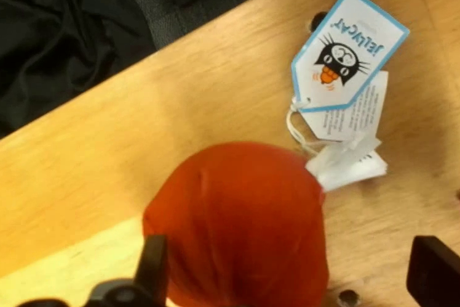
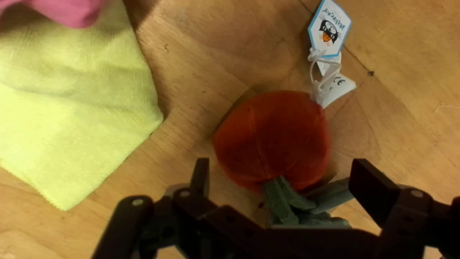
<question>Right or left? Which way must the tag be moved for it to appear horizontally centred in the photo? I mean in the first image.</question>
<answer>left</answer>
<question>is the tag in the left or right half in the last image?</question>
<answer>right</answer>
